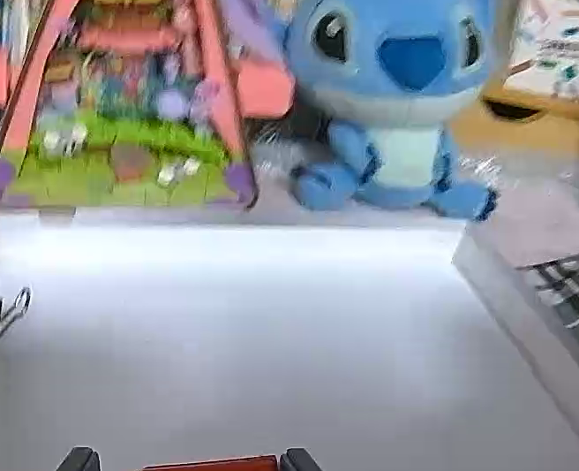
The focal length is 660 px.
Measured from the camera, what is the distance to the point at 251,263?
0.378 metres

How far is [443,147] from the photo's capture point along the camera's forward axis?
484 millimetres

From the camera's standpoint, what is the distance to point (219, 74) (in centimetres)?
40.0

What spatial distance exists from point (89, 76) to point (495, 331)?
0.968ft

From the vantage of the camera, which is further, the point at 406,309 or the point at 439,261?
the point at 439,261

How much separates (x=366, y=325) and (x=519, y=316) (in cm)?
9.7

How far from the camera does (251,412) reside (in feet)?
0.937

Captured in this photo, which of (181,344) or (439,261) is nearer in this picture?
(181,344)

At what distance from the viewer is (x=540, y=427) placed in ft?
1.041

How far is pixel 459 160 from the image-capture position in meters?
0.579

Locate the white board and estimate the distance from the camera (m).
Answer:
[225,368], 0.305 m

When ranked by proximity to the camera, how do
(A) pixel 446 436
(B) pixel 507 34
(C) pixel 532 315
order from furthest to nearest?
(B) pixel 507 34
(C) pixel 532 315
(A) pixel 446 436

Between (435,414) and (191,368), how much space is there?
121 millimetres

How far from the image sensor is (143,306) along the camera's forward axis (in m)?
0.329

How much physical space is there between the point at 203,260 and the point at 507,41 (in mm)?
379

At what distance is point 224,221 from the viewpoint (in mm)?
378

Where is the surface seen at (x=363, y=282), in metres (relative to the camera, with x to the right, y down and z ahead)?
(0.044, 0.027, 0.389)

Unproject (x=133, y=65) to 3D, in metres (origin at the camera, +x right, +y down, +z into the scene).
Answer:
(-0.095, -0.108, 0.398)
